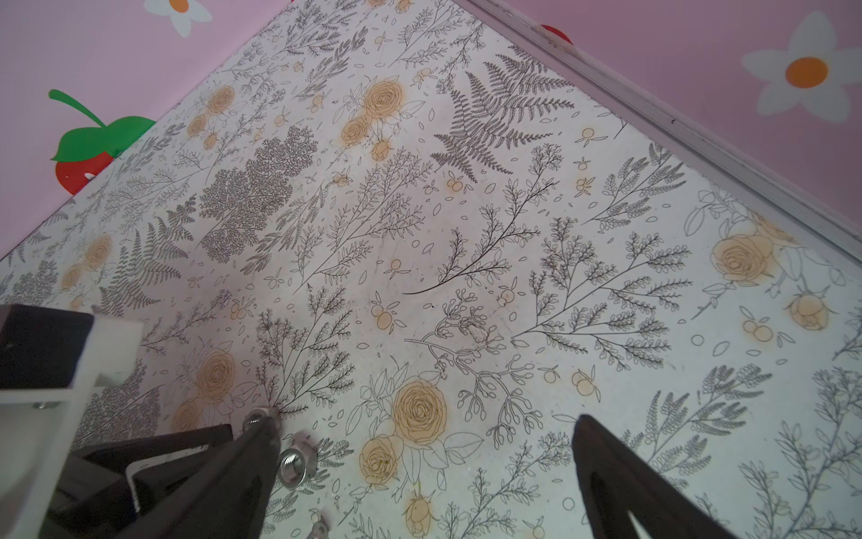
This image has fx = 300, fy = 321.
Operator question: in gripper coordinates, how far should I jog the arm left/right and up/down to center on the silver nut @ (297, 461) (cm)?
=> It's 9.4 centimeters to the left and 13.0 centimeters down.
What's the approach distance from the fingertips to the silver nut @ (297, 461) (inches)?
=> I'd say 2.9 inches.
